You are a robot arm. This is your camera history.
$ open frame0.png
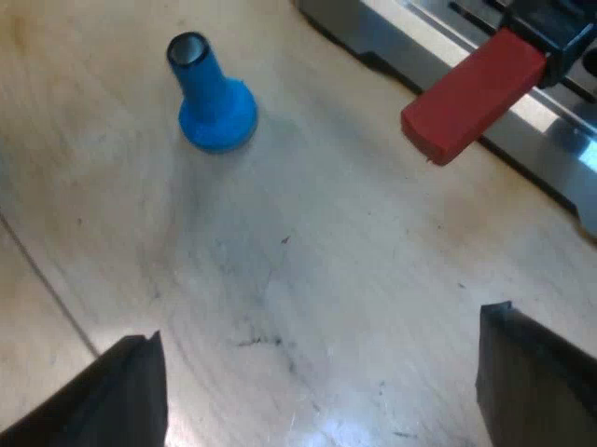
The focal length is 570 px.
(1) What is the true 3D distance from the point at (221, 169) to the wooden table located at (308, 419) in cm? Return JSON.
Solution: {"result_cm": 16}
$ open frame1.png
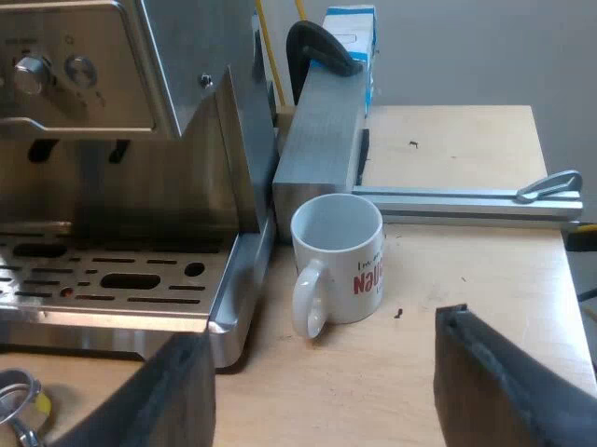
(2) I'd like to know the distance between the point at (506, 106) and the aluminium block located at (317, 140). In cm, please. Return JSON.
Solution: {"result_cm": 33}
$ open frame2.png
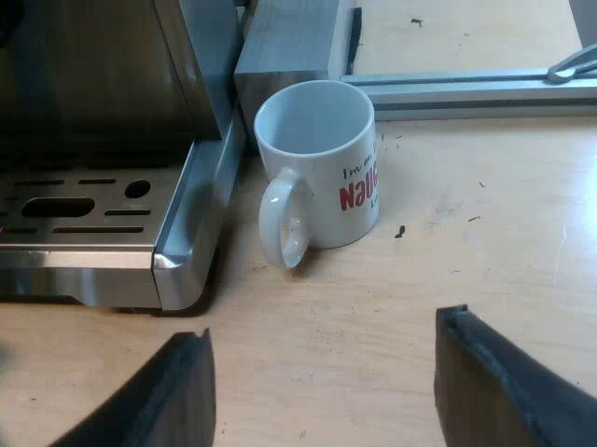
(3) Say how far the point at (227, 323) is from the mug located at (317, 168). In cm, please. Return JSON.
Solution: {"result_cm": 13}
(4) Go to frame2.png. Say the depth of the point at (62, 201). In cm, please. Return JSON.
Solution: {"result_cm": 42}
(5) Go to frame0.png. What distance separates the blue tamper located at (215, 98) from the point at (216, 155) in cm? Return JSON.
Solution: {"result_cm": 4}
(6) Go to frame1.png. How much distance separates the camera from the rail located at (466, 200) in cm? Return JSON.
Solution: {"result_cm": 61}
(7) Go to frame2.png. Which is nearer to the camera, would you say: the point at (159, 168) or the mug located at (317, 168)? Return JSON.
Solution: {"result": "mug located at (317, 168)"}
